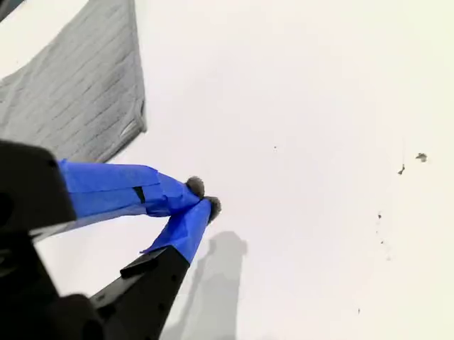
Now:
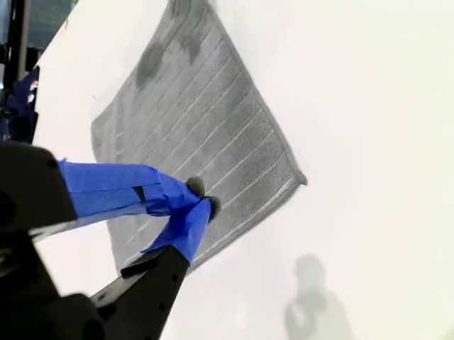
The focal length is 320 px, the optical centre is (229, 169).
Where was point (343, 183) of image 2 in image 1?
[173, 132]
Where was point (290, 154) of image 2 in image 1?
[143, 107]
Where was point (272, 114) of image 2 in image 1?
[144, 75]
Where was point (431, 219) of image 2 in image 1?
[222, 158]
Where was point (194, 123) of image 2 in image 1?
[82, 81]
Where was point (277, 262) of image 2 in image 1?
hidden
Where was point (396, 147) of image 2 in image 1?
[219, 102]
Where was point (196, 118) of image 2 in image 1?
[85, 77]
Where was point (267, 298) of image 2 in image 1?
[75, 237]
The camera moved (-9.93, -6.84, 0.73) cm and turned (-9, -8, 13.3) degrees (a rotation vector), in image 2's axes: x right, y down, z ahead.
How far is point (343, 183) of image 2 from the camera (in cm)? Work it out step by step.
Same point in image 1: (173, 132)
Lens distortion: small
Without the rotation = (173, 132) rotated by (9, 8, -13.3) degrees = (204, 90)
Parallax in x = 204 - 343 = -139 px
Pixels from centre = 204 - 229 = -25 px
Depth = (focal length · move right - pixels from centre · move ahead) / parallax = (320 · (-9.93) - (-25) · 0.73) / (-139) = (-3177.6 - (-18.25)) / (-139) = -3159.35 / (-139) = 22.7 cm
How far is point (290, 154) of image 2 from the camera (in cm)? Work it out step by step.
Same point in image 1: (143, 107)
Lens distortion: small
Without the rotation = (143, 107) rotated by (9, 8, -13.3) degrees = (169, 73)
Parallax in x = 169 - 290 = -121 px
Pixels from centre = 169 - 229 = -60 px
Depth = (focal length · move right - pixels from centre · move ahead) / parallax = (320 · (-9.93) - (-60) · 0.73) / (-121) = (-3177.6 - (-43.8)) / (-121) = -3133.8 / (-121) = 25.9 cm
